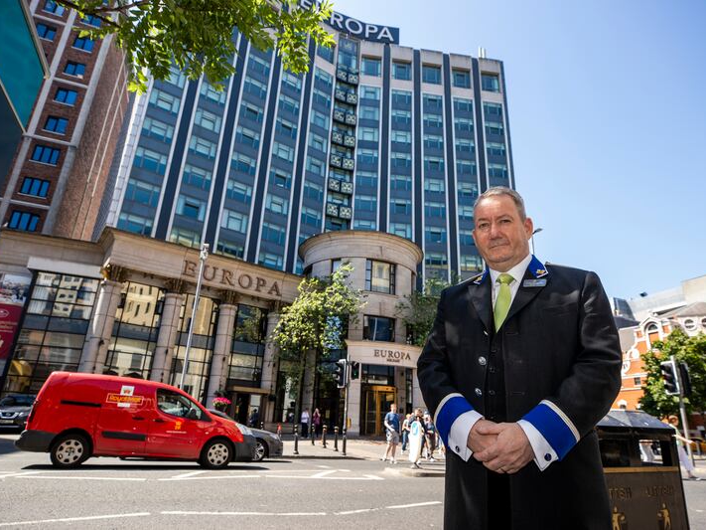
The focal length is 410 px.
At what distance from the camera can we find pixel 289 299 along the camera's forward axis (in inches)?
1229

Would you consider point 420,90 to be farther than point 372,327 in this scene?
Yes

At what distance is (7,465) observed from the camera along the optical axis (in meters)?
8.67

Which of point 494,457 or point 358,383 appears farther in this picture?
point 358,383

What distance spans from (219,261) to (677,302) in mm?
83369

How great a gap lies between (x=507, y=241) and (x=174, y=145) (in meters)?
41.9

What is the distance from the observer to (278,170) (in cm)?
4541

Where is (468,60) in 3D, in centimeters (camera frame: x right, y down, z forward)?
(1766, -3123, 6124)

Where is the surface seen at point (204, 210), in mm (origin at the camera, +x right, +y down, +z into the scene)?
(-13968, -5156, 38939)

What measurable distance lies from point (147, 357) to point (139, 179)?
16.8 metres

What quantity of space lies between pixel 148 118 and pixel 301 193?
636 inches

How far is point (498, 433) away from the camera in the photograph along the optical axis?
5.51 ft

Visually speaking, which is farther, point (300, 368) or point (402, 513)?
point (300, 368)

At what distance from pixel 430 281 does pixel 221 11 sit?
2838 cm

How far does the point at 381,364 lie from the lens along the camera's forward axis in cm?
2736

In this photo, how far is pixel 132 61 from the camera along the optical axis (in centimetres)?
607

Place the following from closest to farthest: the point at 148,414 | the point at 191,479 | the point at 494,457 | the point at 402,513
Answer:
1. the point at 494,457
2. the point at 402,513
3. the point at 191,479
4. the point at 148,414

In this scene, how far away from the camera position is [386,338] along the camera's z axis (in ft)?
95.8

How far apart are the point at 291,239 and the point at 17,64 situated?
1503 inches

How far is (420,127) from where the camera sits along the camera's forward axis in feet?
183

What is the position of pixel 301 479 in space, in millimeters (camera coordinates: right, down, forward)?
(-1126, 4741, 9036)

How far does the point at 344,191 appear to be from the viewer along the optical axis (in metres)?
49.9

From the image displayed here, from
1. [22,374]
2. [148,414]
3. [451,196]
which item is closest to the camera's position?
[148,414]
